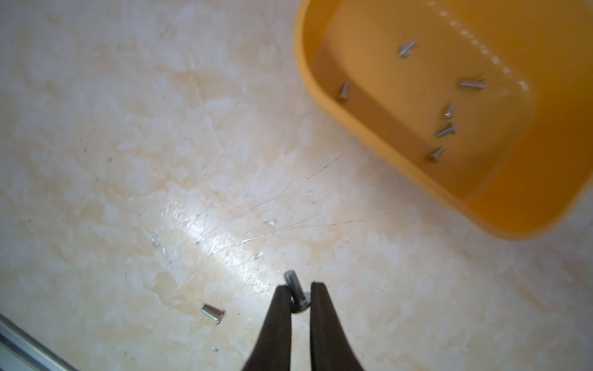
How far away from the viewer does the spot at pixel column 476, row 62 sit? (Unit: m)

Approximately 0.205 m

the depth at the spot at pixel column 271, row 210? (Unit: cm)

Approximately 21.4 cm

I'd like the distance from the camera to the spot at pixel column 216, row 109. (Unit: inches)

Approximately 8.0 in

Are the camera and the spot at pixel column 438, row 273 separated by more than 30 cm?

Nope

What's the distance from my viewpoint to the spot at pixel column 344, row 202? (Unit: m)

Approximately 0.217 m

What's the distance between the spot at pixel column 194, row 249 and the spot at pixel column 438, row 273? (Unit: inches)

Approximately 10.3 in

